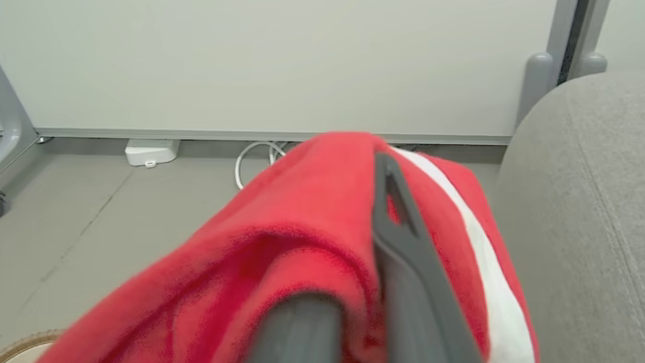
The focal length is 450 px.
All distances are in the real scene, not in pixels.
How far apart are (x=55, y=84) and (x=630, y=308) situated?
3.036ft

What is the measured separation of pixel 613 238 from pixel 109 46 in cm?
78.2

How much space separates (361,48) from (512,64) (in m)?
0.241

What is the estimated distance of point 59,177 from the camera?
0.915 metres

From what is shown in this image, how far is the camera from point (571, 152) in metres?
0.339

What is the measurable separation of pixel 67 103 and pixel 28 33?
0.140 m

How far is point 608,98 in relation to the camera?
36.0cm

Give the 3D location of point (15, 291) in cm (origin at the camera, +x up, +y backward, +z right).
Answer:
(-16.4, -71.4, -45.9)

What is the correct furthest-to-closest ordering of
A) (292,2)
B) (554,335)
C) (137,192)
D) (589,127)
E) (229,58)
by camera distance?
(137,192)
(229,58)
(292,2)
(589,127)
(554,335)

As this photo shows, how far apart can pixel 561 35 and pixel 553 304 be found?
49.5 centimetres

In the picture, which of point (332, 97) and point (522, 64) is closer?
point (522, 64)

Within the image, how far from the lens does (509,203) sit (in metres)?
0.424

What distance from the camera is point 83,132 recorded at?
0.908 m

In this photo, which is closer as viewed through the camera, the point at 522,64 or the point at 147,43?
the point at 522,64

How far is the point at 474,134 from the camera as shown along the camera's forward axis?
2.518 ft

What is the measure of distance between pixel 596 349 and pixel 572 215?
9.7cm

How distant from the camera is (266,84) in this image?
765mm

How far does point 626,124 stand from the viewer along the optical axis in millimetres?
326

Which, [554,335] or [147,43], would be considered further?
[147,43]

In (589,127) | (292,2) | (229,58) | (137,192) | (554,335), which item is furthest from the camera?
(137,192)

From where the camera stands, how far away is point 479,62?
67.4 cm

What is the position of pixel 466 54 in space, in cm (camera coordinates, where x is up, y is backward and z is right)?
(19.9, -67.1, 22.4)

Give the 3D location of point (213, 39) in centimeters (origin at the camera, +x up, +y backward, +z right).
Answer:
(23.0, -72.6, -17.7)
